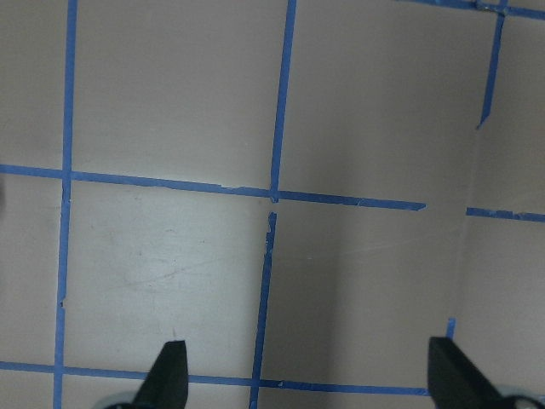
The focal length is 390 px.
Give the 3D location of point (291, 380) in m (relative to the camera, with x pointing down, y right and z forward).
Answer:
(0.220, 0.021, 0.498)

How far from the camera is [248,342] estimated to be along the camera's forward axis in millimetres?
489

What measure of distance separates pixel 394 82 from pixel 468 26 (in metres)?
0.107

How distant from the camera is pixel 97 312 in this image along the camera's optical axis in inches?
18.72

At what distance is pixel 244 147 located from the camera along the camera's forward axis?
18.16 inches

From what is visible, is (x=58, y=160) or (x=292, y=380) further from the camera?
(x=292, y=380)

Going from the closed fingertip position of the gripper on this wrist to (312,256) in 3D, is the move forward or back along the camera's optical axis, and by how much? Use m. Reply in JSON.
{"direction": "forward", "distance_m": 0.320}

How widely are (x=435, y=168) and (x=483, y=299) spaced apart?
0.588ft

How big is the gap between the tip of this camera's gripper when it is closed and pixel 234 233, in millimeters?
319

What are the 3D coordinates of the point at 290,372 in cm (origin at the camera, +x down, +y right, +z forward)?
(21.0, 2.0, 49.7)

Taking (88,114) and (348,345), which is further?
(348,345)

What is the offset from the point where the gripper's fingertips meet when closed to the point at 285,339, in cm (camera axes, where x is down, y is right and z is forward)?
(10.8, 0.1, 33.1)

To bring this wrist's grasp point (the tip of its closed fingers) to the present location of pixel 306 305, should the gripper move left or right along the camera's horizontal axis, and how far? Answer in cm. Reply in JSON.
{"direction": "right", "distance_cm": 2.7}

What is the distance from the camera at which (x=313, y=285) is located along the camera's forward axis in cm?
48.5

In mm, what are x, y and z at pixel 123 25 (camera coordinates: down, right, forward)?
(-201, -168, 439)

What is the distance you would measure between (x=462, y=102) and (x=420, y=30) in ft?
0.322

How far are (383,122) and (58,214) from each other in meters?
0.396

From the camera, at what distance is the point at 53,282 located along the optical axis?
469mm

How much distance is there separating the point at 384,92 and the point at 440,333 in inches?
12.13

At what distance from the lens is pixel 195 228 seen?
0.470m

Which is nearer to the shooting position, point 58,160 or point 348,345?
point 58,160

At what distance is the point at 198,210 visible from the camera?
0.467m

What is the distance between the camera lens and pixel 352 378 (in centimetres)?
50.2

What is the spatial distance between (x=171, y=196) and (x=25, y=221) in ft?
0.565

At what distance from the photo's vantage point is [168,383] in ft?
0.399
